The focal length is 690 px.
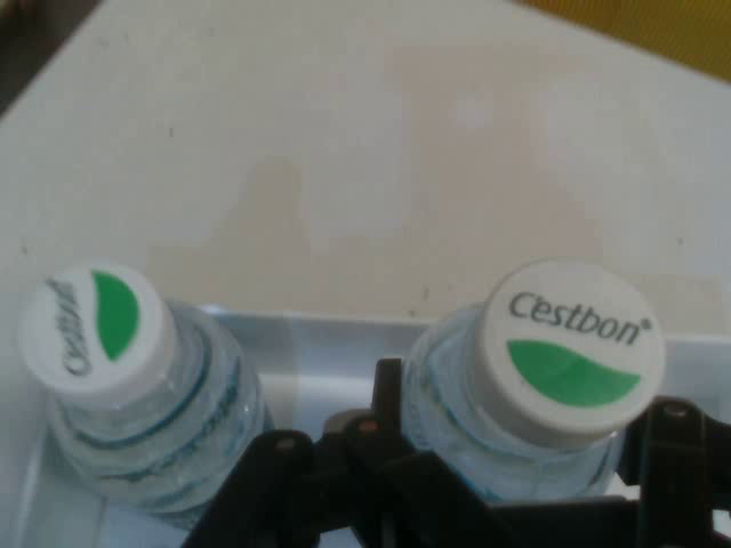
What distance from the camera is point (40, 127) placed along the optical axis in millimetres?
400

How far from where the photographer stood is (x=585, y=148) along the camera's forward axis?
0.417 meters

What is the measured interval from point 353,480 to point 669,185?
13.70 inches

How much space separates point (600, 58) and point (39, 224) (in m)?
0.352

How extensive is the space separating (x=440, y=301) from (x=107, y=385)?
24.0cm

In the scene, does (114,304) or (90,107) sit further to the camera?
(90,107)

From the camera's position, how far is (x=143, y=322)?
0.506 ft

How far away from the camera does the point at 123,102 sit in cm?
41.1

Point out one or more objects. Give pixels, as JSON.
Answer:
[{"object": "water bottle", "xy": [548, 378]}]

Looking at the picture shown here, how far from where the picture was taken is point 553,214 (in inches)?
15.63

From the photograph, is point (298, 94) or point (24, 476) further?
point (298, 94)

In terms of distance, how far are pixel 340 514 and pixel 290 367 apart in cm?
21.6

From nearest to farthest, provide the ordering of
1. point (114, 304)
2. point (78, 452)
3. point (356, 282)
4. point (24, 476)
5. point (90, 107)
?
point (114, 304) < point (78, 452) < point (24, 476) < point (356, 282) < point (90, 107)

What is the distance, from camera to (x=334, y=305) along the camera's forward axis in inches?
14.37

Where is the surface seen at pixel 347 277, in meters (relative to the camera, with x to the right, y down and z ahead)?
(-0.010, 0.003, 0.373)

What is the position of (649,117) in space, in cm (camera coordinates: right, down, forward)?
(17.4, -9.7, 43.0)

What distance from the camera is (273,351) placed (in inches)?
12.54

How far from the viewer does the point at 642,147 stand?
0.420 metres
